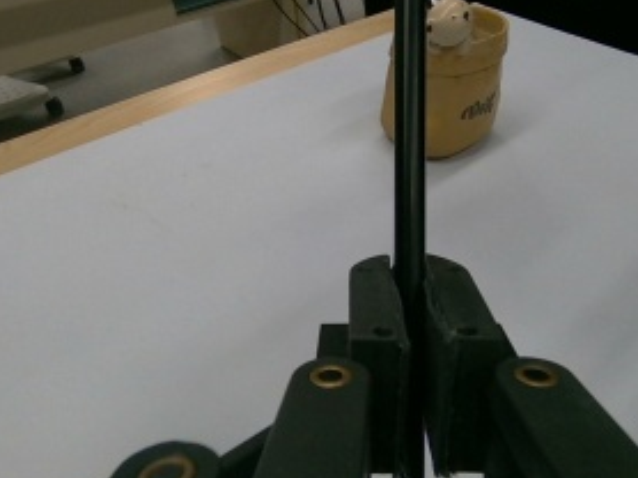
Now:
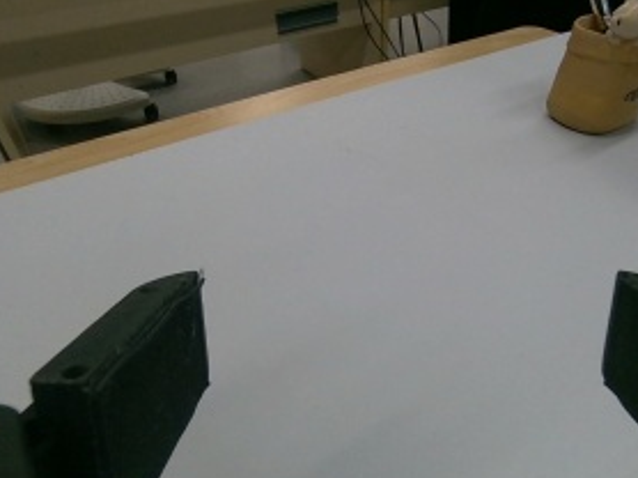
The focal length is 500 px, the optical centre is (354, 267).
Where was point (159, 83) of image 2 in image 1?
[63, 73]
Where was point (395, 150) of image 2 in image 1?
[187, 200]
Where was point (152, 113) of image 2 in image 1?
[56, 109]
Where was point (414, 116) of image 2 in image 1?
[225, 146]
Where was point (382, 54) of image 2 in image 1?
[298, 29]
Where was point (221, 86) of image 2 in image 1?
[133, 72]
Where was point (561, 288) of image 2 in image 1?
hidden
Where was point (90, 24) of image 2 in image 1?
out of view
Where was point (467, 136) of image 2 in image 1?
[280, 172]
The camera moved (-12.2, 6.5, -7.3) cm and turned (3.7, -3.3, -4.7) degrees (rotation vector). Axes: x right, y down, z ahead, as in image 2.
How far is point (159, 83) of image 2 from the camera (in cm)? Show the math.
Same point in image 1: (63, 73)
Lens distortion: small
Corrected for the turn = (63, 73) rotated by (-3.7, 3.3, 4.7) degrees = (121, 94)
Shift in x = 121 − 159 = -38 px
Pixels from centre = 121 − 354 = -233 px
Depth = (focal length × move right − pixels from centre × move ahead) / shift = (500 × (-12.2) − (-233) × (-7.3)) / (-38) = (-6100 − 1700.9) / (-38) = -7800.9 / (-38) = 205.3 cm
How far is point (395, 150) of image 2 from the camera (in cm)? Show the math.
Same point in image 1: (187, 200)
Lens distortion: small
Corrected for the turn = (187, 200) rotated by (-3.7, 3.3, 4.7) degrees = (224, 222)
Shift in x = 224 − 395 = -171 px
Pixels from centre = 224 − 354 = -130 px
Depth = (focal length × move right − pixels from centre × move ahead) / shift = (500 × (-12.2) − (-130) × (-7.3)) / (-171) = (-6100 − 949) / (-171) = -7049 / (-171) = 41.2 cm
